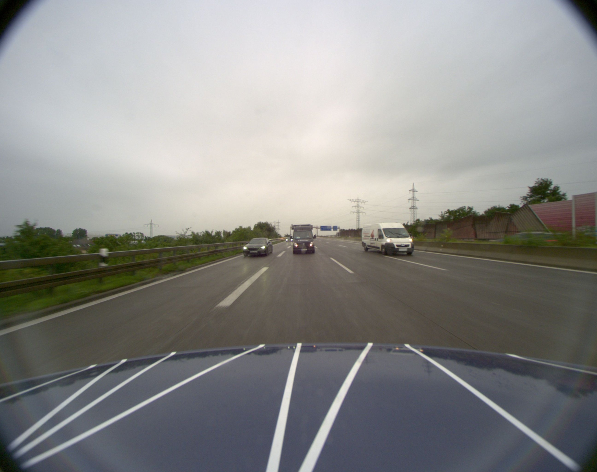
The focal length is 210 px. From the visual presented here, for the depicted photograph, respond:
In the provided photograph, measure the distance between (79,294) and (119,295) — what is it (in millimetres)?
872

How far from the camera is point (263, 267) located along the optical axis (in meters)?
11.5

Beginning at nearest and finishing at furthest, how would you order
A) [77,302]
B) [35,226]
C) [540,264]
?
[77,302] → [540,264] → [35,226]

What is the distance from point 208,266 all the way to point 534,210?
41.4 metres

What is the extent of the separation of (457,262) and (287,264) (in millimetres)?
9210

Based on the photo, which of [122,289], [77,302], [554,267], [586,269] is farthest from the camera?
[554,267]

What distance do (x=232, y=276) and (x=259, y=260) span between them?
19.0 feet

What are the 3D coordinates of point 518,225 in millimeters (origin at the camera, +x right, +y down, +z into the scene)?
(32310, -1905, 31003)

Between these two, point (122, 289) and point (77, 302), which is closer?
point (77, 302)

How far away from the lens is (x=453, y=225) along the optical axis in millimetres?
44226

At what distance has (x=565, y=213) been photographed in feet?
83.3

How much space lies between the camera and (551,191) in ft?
114

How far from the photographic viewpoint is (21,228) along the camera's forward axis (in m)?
11.1

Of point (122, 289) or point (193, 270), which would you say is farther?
point (193, 270)

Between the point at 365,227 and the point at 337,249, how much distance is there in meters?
5.48

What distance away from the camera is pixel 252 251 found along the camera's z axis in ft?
54.0

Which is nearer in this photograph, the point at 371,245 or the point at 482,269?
the point at 482,269

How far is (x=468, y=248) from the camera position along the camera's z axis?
44.0 ft

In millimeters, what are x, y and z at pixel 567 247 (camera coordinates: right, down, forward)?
(12558, 431, 9843)

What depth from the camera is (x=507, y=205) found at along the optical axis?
6597 centimetres

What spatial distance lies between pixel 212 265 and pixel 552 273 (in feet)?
52.3

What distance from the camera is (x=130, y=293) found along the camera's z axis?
6662 mm

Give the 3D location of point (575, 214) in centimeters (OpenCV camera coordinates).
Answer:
(3216, -279, 2442)
